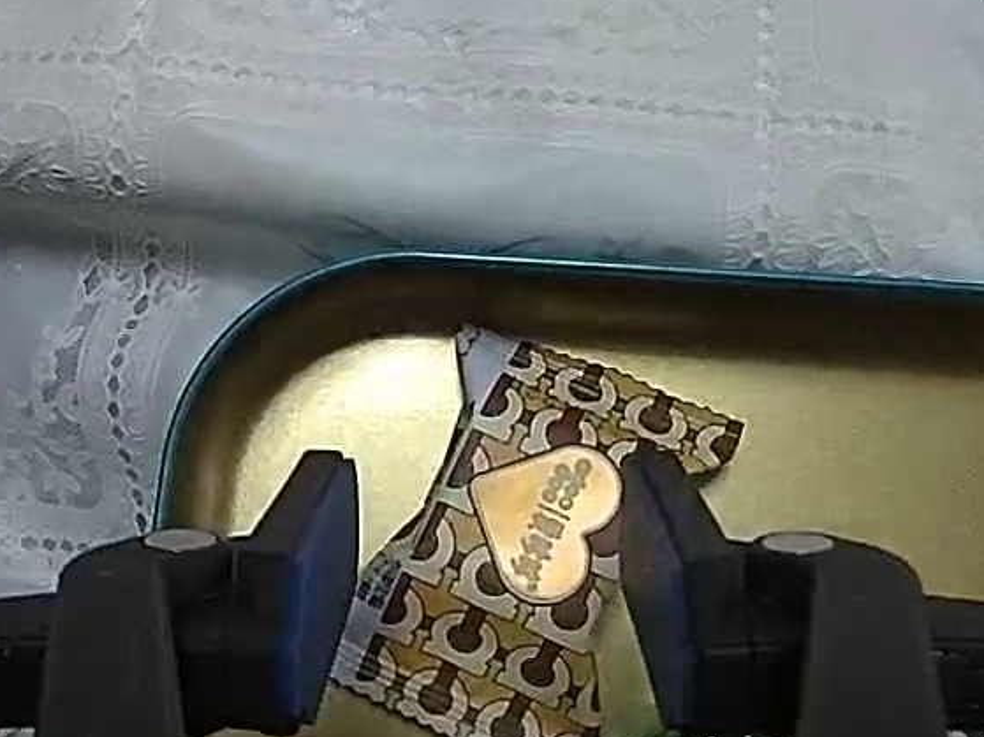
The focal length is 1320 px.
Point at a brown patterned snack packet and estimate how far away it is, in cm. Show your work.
Pixel: (548, 528)
Opposite edges: (449, 735), (610, 366)
Apparent size = sqrt((610 - 449)**2 + (735 - 366)**2) = 403 px
Real size ~ 6.9 cm
Distance = focal length * real size / apparent size = 1320 * 6.9 / 403 = 22.6 cm
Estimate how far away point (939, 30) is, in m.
0.261
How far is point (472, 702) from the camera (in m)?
0.206
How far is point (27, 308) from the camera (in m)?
0.271
